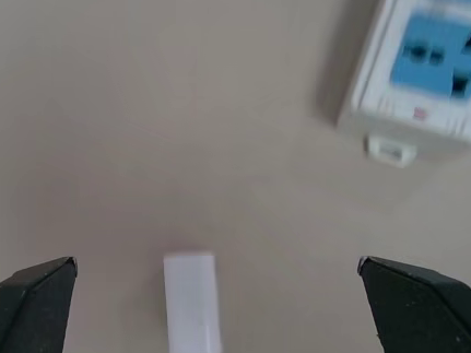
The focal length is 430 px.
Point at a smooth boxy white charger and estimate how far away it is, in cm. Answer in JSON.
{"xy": [189, 271], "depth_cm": 19.0}
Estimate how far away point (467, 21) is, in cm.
16.8
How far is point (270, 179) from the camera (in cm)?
21.3
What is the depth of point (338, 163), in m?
0.210
